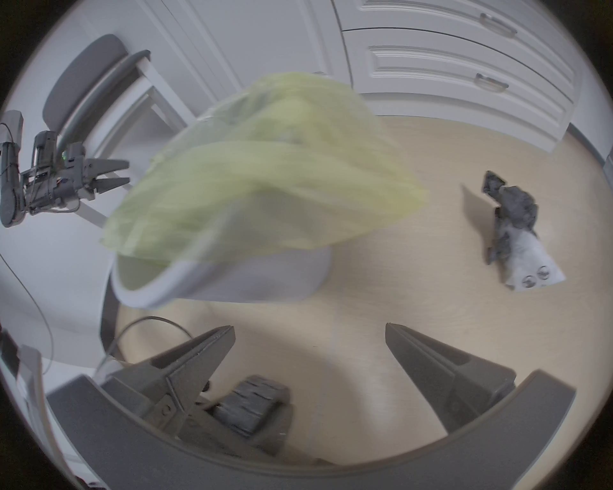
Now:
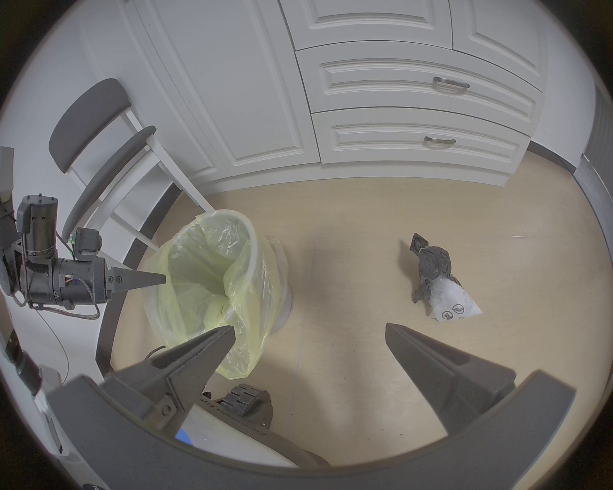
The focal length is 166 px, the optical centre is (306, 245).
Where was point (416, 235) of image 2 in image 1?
[489, 174]
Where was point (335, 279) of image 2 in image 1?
[384, 227]
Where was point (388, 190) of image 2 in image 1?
[437, 130]
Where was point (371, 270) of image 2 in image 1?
[432, 218]
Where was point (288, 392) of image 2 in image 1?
[316, 385]
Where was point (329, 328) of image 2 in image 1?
[379, 296]
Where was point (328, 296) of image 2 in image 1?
[376, 251]
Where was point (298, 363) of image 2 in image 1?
[332, 346]
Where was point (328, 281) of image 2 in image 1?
[375, 230]
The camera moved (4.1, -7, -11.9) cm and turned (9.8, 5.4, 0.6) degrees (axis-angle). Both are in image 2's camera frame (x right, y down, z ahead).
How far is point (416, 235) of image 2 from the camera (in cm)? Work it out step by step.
In image 1: (489, 174)
Lens distortion: too large to triangulate
Depth: about 34.1 cm
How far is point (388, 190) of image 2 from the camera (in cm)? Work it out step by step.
In image 1: (437, 130)
Lens distortion: too large to triangulate
Depth: about 53.2 cm
